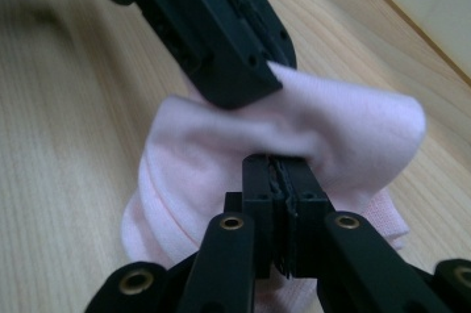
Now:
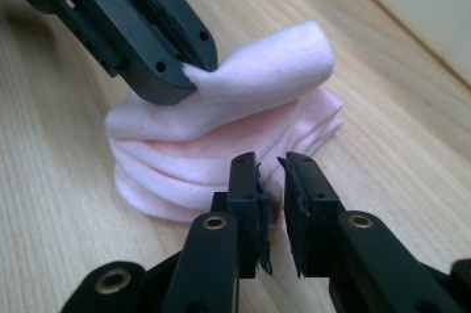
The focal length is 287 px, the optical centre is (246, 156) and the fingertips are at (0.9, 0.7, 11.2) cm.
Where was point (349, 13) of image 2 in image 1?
[386, 38]
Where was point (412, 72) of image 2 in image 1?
[455, 109]
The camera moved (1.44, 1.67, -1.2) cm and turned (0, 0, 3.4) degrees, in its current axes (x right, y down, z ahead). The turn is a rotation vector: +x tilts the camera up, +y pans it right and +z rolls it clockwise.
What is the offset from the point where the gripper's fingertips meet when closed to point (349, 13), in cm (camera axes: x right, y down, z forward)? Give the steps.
In image 1: (386, 38)
Lens distortion: small
Without the rotation = (386, 38) rotated by (0, 0, -3.4) degrees = (379, 30)
Shift in x = 379 − 349 = 30 px
Pixels from centre = 379 − 246 = 133 px
Depth = (focal length × move right − pixels from centre × move ahead) / shift = (287 × 1.44 − 133 × (-1.2)) / 30 = (413.28 − (-159.6)) / 30 = 572.88 / 30 = 19.1 cm
Right of the camera = (x − centre x) × depth / focal length = (349 − 246) × 19.1 / 287 = 6.9 cm
Down from the camera = (y − centre y) × depth / focal length = (13 − 156) × 19.1 / 287 = -9.5 cm
Offset = (right, down, depth) − fingertips = (6.9, -9.5, 19.1) − (0.9, 0.7, 11.2) = (6.0, -10.2, 7.9) cm
Between the fingers? no
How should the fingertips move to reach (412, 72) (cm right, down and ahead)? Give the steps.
In image 1: (455, 109)
Lens distortion: small
Without the rotation = (455, 109) rotated by (0, 0, -3.4) degrees = (452, 97)
Shift in x = 452 − 412 = 40 px
Pixels from centre = 452 − 246 = 206 px
Depth = (focal length × move right − pixels from centre × move ahead) / shift = (287 × 1.44 − 206 × (-1.2)) / 40 = (413.28 − (-247.2)) / 40 = 660.48 / 40 = 16.5 cm
Right of the camera = (x − centre x) × depth / focal length = (412 − 246) × 16.5 / 287 = 9.5 cm
Down from the camera = (y − centre y) × depth / focal length = (72 − 156) × 16.5 / 287 = -4.8 cm
Offset = (right, down, depth) − fingertips = (9.5, -4.8, 16.5) − (0.9, 0.7, 11.2) = (8.6, -5.5, 5.3) cm
Between the fingers? no
